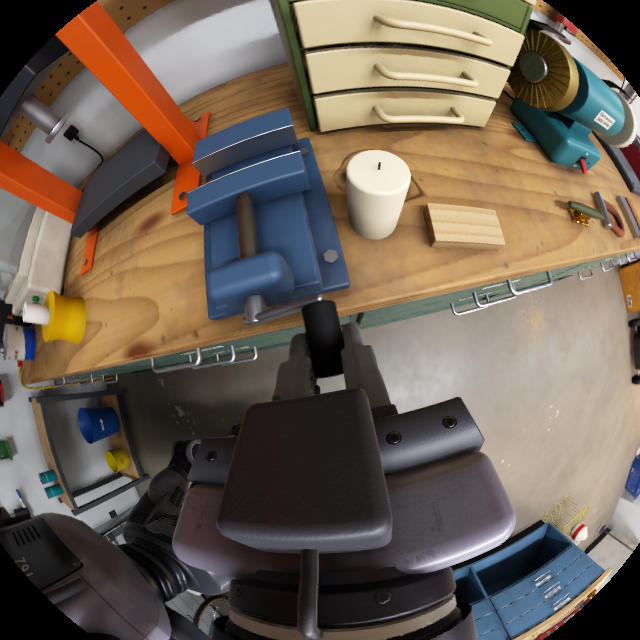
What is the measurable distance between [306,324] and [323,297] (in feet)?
0.06

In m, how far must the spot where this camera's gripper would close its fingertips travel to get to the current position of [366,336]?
0.95

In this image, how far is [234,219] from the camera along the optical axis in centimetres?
20.8

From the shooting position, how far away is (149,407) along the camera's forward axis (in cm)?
119.6

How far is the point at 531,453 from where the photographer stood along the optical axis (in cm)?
85.3

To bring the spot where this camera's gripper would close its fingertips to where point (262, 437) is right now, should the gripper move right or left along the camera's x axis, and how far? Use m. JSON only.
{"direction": "left", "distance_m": 0.018}

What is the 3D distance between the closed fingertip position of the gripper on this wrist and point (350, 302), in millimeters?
78

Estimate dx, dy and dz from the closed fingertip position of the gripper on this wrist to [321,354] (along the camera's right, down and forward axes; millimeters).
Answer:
(-5, 3, -23)

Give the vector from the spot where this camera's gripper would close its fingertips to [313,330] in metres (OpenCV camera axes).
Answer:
(-0.009, -0.011, -0.020)

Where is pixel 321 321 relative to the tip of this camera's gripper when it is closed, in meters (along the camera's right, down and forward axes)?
(-0.005, -0.016, -0.021)

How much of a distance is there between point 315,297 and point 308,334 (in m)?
0.02

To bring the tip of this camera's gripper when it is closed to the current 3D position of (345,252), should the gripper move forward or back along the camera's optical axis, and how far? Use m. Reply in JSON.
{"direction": "forward", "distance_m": 0.073}

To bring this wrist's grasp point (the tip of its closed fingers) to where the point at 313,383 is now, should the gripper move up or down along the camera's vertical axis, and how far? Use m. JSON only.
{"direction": "down", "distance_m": 0.020}

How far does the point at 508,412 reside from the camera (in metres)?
0.93

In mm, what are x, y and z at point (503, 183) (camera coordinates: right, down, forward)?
(254, -189, 215)

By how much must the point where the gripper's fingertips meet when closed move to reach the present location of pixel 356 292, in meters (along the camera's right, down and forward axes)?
(0.030, -0.044, 0.067)

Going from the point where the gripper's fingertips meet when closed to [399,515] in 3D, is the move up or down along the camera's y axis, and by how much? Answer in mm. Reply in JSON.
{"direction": "down", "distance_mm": 28}

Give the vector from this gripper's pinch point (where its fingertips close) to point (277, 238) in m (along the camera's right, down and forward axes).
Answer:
(-0.043, -0.090, 0.041)

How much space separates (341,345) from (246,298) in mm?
77

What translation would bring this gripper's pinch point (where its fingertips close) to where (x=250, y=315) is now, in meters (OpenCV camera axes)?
(-0.055, -0.021, 0.004)
